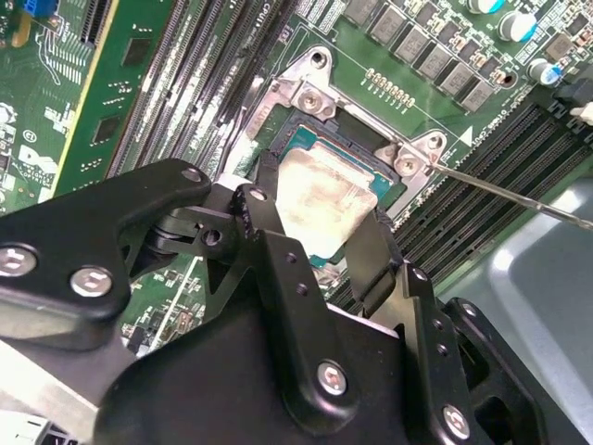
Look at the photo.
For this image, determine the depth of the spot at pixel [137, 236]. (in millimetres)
86mm
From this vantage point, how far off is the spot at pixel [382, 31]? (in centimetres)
12.0cm
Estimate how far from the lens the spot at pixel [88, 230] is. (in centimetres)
6.9cm
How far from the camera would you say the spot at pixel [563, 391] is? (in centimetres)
12.5cm
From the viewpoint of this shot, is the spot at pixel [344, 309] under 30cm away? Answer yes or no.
yes
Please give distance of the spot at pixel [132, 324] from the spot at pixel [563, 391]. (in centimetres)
20.5cm
